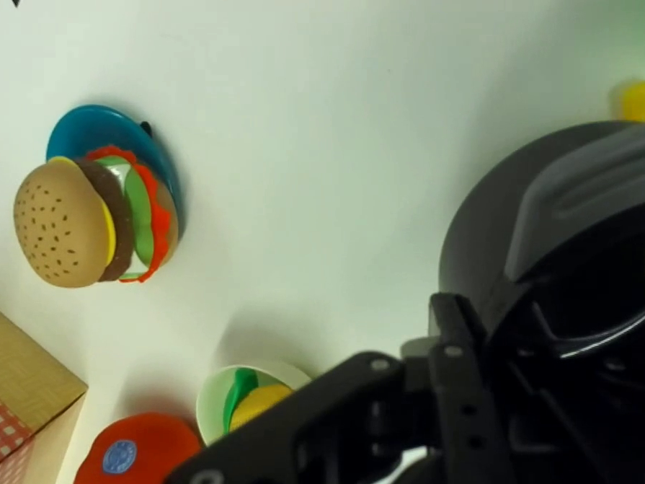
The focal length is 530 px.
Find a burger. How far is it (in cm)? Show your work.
Location: (94, 210)
Edges: (83, 159), (108, 280)
Size in the image = √((108 - 83)² + (280 - 159)²) = 124 px
True size ≈ 6.3 cm
Distance = focal length × true size / size in the image = 530 × 6.3 / 124 = 26.9 cm
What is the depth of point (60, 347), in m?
0.39
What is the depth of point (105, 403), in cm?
39.5
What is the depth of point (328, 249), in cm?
27.9
